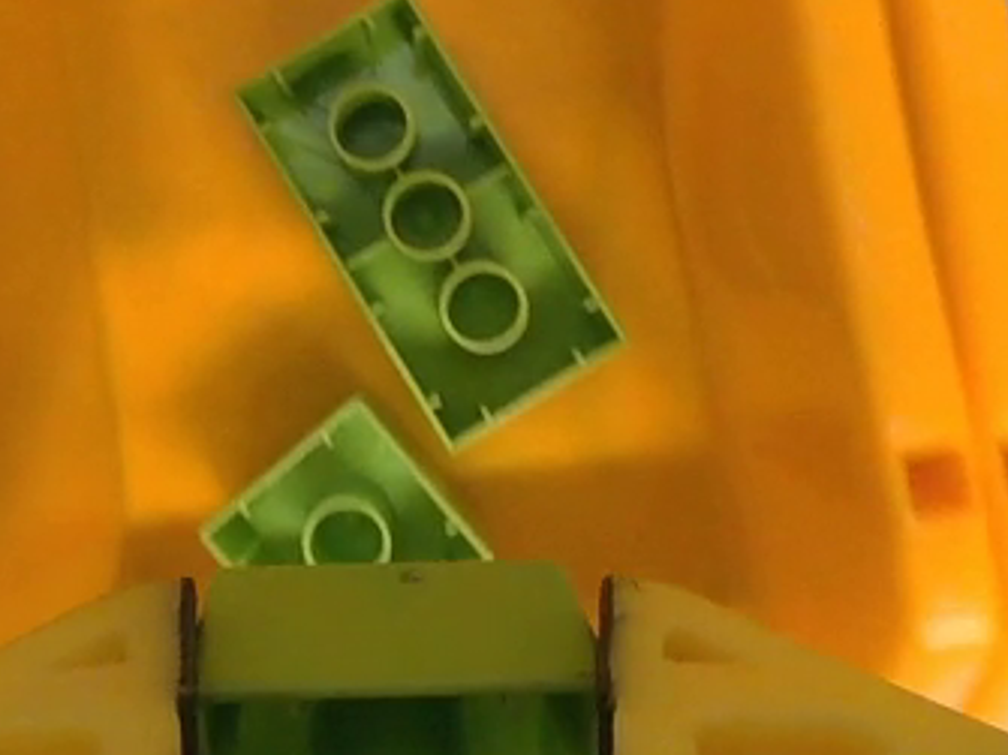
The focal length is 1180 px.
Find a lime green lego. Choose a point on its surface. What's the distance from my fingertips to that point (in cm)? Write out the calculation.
Where the fingertips would meet: at (393, 653), depth ≈ 9.4 cm
Lime green lego: at (470, 284), depth ≈ 17.6 cm
Forward = object depth - fingertip depth = 17.6 - 9.4 = 8.2 cm
Right of the fingertips ≈ 1.3 cm
Down from the fingertips ≈ -2.5 cm
Total distance = √(forward² + right² + down²) = √(8.2² + 1.3² + (-2.5)²) = 8.7 cm
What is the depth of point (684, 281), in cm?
19.3
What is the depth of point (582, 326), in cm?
17.4
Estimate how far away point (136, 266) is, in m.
0.201
